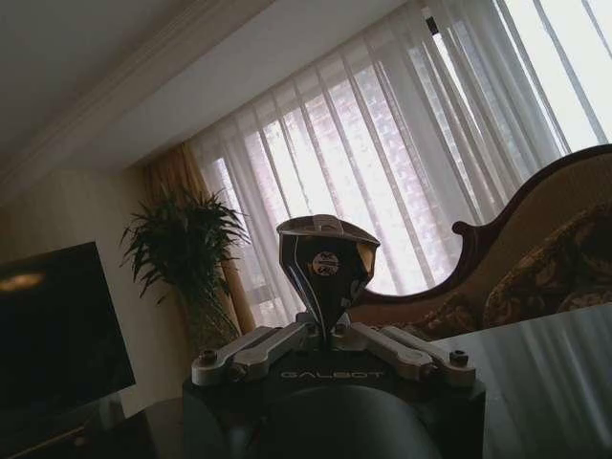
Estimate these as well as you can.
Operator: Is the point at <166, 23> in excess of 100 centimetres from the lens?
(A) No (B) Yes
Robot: B
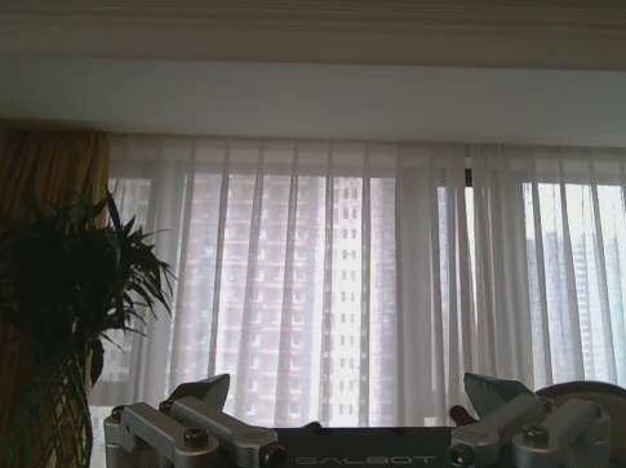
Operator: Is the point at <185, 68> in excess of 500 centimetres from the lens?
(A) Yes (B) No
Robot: B
